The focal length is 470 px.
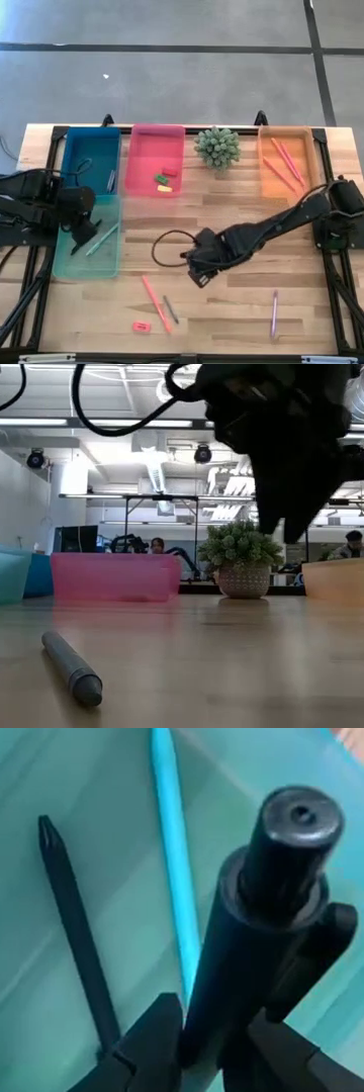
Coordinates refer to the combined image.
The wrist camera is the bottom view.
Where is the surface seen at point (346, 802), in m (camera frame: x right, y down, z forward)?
(0.075, -0.049, 0.223)

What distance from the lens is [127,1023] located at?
8.29 inches

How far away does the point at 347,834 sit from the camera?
0.23m

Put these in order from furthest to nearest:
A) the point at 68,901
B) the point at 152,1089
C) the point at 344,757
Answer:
the point at 344,757 > the point at 68,901 > the point at 152,1089

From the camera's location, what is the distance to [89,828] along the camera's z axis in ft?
0.63

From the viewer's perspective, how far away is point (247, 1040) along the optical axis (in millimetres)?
82

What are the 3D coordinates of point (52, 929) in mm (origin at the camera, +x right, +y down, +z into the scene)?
(-54, 8, 195)

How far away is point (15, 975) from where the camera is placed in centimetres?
19.4

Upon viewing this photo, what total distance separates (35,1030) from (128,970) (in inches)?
1.89

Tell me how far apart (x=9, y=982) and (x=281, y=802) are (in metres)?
0.17

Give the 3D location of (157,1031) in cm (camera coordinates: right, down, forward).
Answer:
(-0.4, 2.2, 8.2)

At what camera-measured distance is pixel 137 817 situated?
0.20 meters

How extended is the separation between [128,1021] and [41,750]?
4.72 inches

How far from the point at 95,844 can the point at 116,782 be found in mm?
27

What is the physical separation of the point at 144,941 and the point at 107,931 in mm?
17

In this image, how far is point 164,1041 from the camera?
0.08 m

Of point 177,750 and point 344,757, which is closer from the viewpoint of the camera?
point 177,750

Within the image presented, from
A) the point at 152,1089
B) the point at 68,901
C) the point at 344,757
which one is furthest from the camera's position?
the point at 344,757

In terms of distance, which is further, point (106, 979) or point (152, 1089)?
point (106, 979)

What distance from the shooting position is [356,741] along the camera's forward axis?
22.0 centimetres

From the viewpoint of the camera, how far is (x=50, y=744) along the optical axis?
18.3 cm

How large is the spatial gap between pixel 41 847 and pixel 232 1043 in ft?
0.43

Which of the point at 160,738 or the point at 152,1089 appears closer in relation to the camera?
the point at 152,1089
